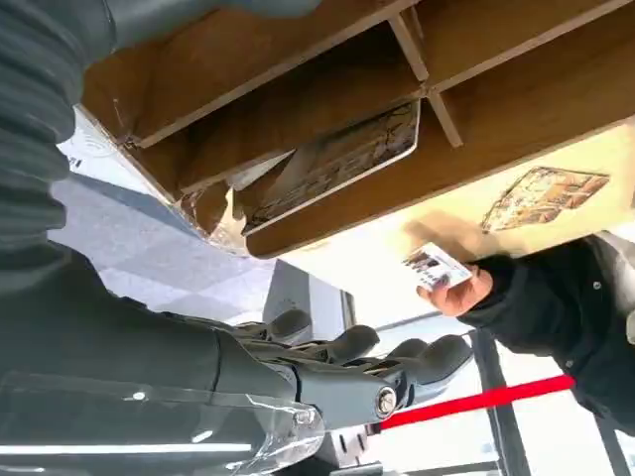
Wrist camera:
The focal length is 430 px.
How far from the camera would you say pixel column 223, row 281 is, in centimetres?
241.5 centimetres
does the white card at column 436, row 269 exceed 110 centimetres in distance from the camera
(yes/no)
No
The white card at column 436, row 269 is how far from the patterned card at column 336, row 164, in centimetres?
36.4 centimetres
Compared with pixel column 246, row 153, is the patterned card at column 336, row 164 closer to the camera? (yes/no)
Yes
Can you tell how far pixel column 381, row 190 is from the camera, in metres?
0.156 metres
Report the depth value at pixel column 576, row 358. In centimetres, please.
66.6 centimetres
